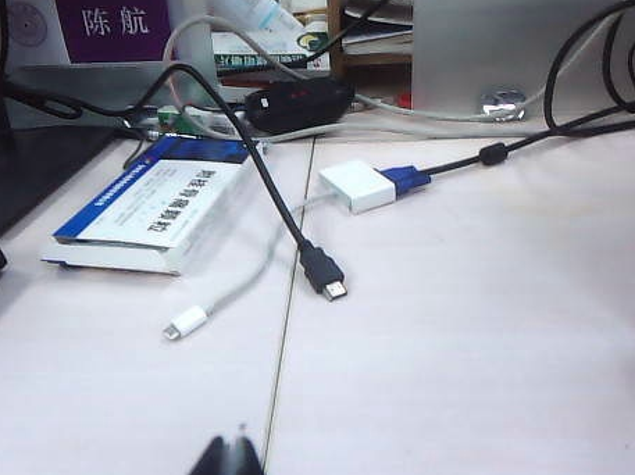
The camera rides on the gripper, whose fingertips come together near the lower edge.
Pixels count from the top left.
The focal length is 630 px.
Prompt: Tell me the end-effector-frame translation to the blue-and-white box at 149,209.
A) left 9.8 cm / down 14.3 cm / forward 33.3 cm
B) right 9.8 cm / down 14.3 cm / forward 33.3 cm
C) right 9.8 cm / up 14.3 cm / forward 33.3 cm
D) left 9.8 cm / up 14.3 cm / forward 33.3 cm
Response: A)

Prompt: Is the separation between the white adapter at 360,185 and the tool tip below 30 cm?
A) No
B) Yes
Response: A)

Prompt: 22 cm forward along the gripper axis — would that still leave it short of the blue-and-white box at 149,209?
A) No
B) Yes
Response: B)

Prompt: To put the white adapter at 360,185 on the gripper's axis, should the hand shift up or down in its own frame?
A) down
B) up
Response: A)

